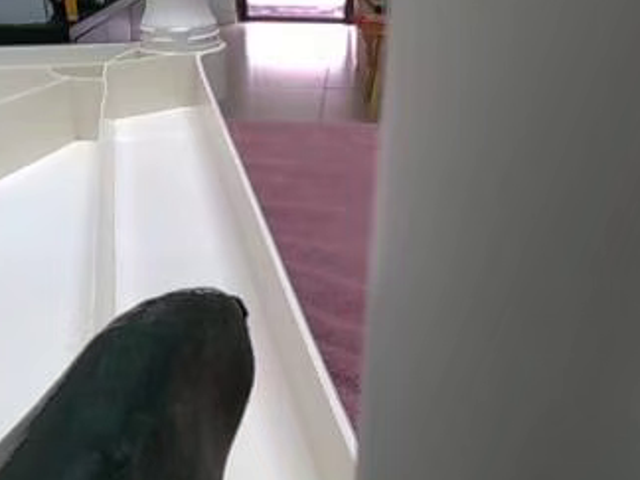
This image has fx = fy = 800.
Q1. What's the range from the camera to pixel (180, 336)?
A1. 82 mm.

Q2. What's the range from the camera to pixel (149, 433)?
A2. 69 mm.

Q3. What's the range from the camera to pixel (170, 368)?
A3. 77 mm.

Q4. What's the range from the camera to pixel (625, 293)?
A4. 55 mm.

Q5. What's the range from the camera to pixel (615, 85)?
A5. 50 mm.

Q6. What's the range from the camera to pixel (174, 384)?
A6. 75 mm.

